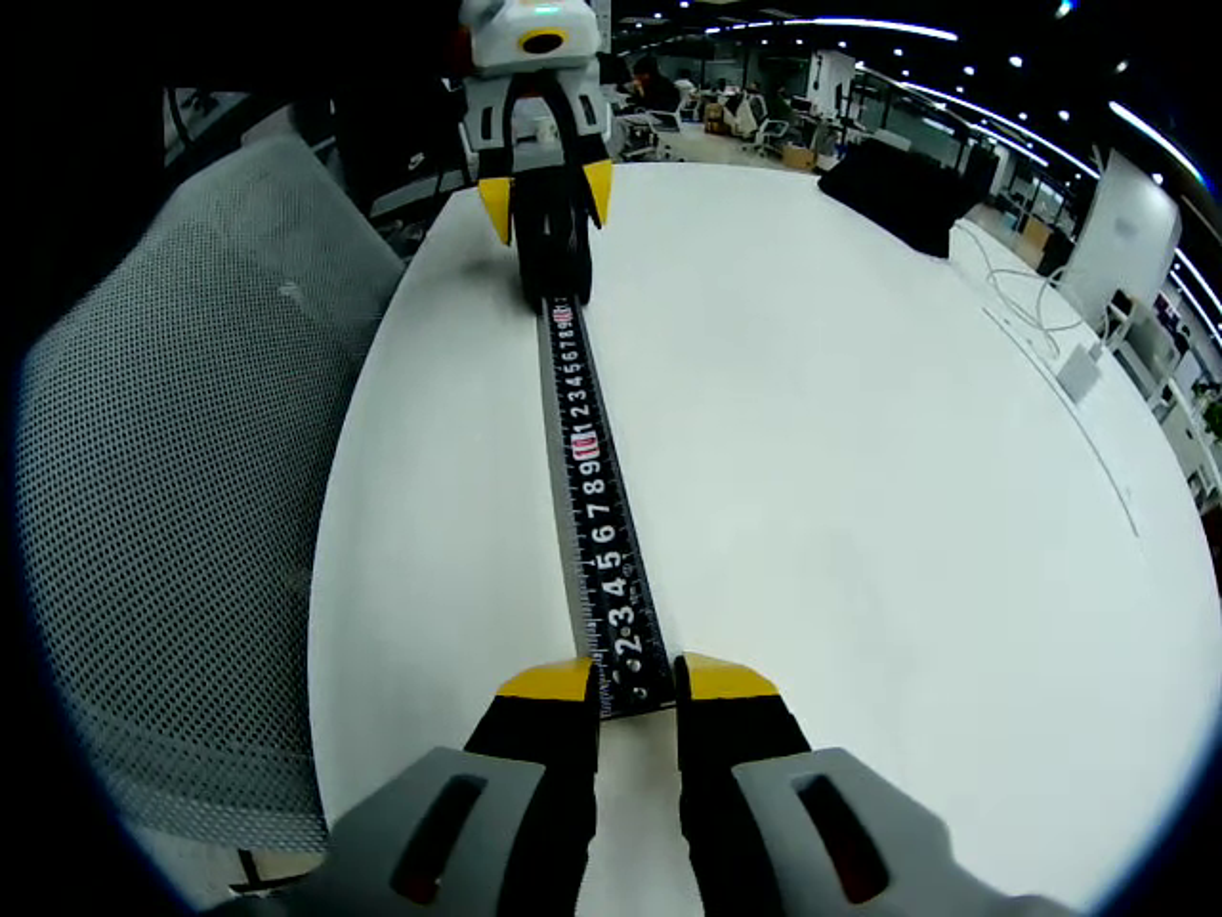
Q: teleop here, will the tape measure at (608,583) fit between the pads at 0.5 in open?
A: no
